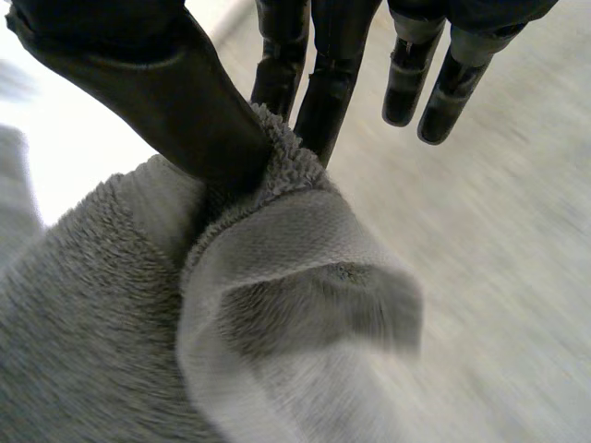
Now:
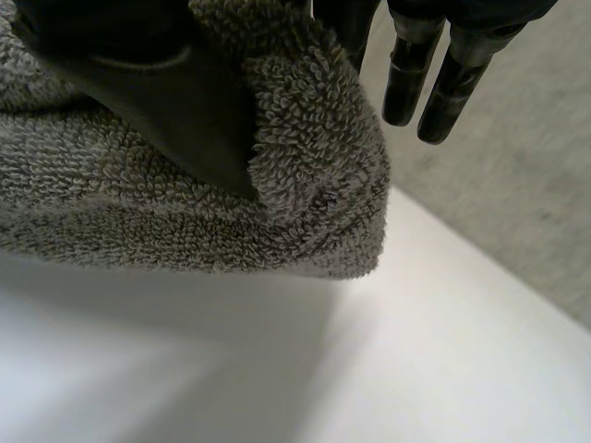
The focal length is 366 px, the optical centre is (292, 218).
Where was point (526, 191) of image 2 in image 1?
[467, 414]
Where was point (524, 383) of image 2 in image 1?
out of view
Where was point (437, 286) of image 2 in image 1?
out of view
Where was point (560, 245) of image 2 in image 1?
out of view
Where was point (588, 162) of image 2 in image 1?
[537, 415]
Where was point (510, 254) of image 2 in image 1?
out of view
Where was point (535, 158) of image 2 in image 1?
[484, 383]
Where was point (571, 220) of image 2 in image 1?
out of view
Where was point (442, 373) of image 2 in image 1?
out of view
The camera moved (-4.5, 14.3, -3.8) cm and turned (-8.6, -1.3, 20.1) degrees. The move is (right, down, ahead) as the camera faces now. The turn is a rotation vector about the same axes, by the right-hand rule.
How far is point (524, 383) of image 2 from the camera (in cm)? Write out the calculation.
Match in image 1: out of view, so can't triangulate
Depth by eye ≈ 38.3 cm
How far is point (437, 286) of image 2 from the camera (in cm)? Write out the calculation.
Match in image 1: out of view, so can't triangulate
Depth by eye ≈ 46.3 cm
